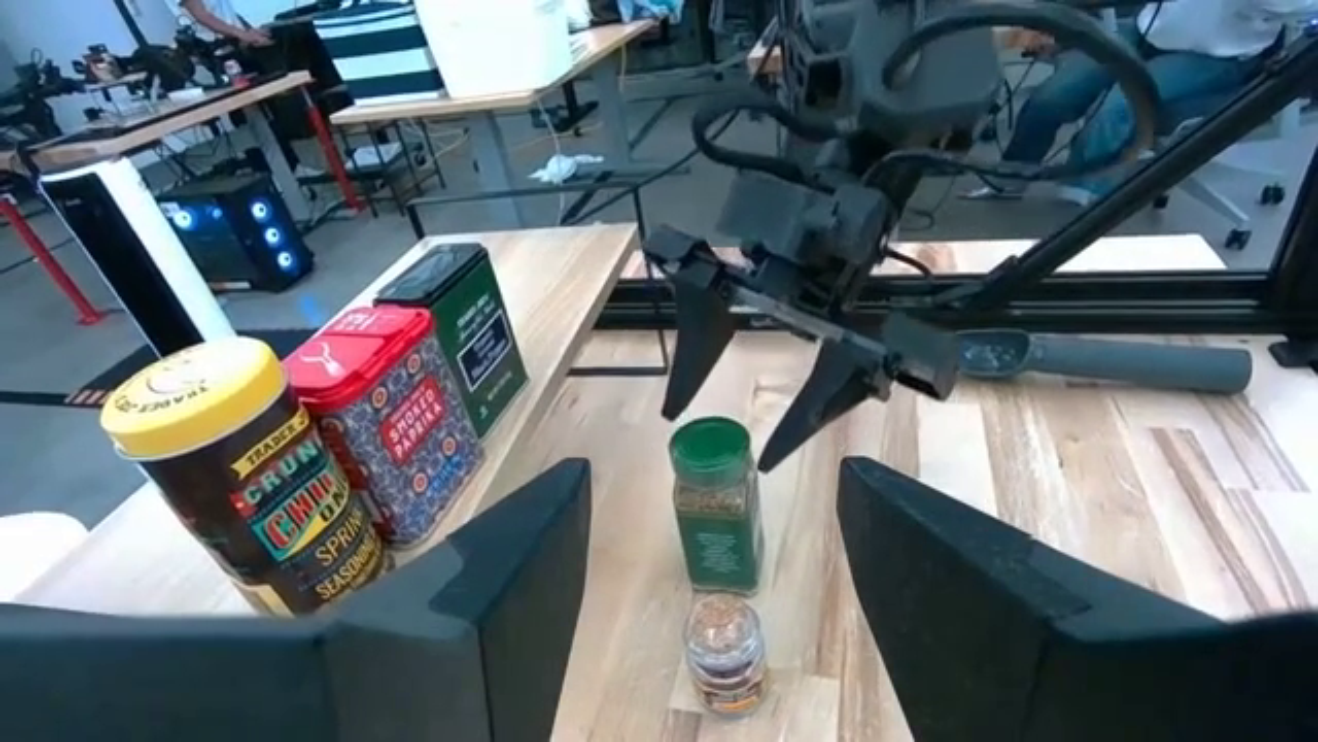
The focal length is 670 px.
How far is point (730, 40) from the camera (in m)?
4.669
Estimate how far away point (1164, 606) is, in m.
0.062
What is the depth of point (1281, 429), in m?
0.446
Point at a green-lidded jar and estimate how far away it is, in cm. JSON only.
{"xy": [715, 485], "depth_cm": 35.7}
